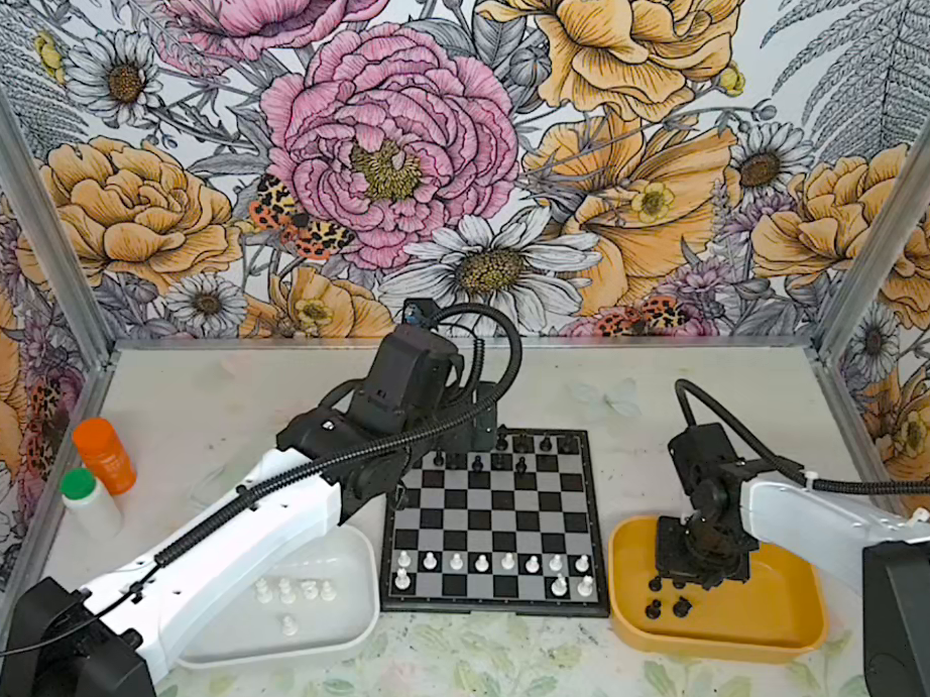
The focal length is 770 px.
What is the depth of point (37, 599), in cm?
45.3
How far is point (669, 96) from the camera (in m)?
0.980
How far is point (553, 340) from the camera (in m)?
1.295
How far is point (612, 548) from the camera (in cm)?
93.5
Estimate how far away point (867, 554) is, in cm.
51.9
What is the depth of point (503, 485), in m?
1.054
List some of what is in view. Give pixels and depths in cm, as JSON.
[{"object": "black white chess board", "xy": [510, 528], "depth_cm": 100.3}, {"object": "orange capped bottle", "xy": [99, 442], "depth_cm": 99.3}, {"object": "green capped white bottle", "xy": [96, 509], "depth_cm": 95.1}]
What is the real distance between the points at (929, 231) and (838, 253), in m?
0.129
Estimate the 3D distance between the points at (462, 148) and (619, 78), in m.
0.217
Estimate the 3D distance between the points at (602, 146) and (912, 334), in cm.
51.8
